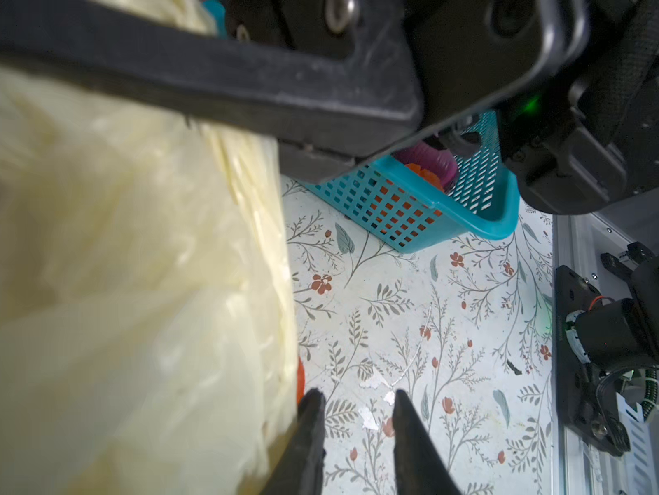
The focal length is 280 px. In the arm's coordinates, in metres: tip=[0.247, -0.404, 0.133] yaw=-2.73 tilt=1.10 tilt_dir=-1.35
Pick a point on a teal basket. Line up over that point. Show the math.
Teal basket: at (383, 196)
Where the gripper would land: (293, 429)
Error right in the image: about 0.042 m
Error up in the image: about 0.149 m
Image right, in the arm's axes = (cos(yaw), sin(yaw)) = (cos(-2.73), sin(-2.73)) = (-0.916, -0.400)
Image up, in the arm's axes = (-sin(yaw), cos(yaw)) = (0.400, -0.916)
Move = error right * image right + error up * image up = 0.042 * (-0.916, -0.400) + 0.149 * (0.400, -0.916) = (0.021, -0.153) m
Target = tip + move = (0.247, -0.404) + (0.021, -0.153) = (0.268, -0.557) m
Length of the move = sqrt(0.021^2 + (-0.153)^2) = 0.154 m
Lined up before moving (within 0.02 m)? 0.154 >= 0.02, so no
